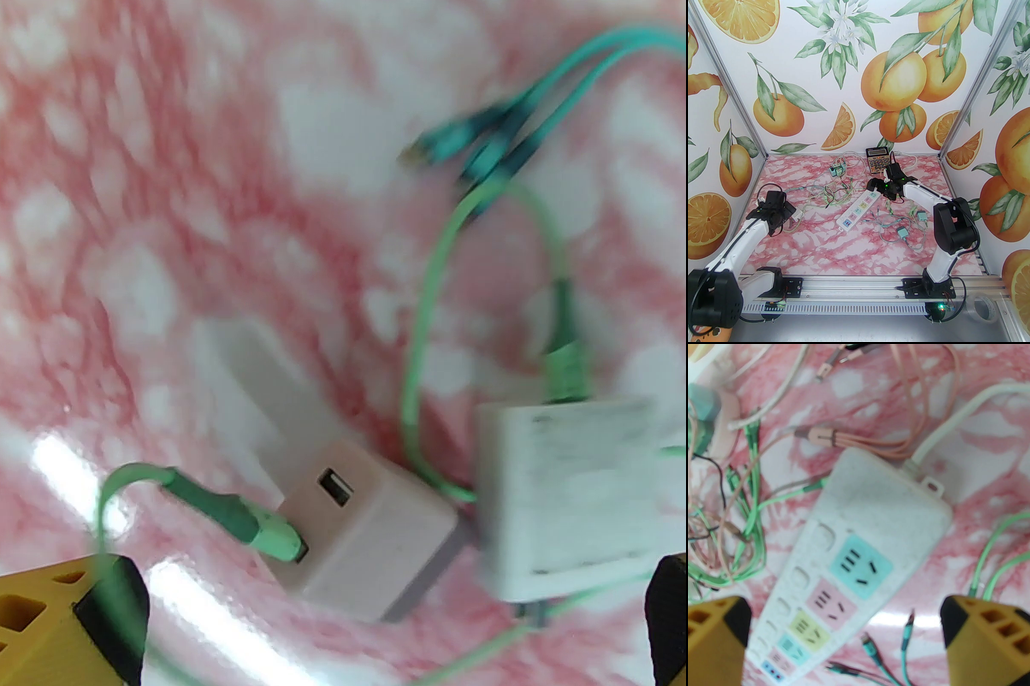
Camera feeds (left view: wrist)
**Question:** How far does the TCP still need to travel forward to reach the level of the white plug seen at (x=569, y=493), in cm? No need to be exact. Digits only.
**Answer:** 5

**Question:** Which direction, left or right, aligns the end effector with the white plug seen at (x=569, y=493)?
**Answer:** right

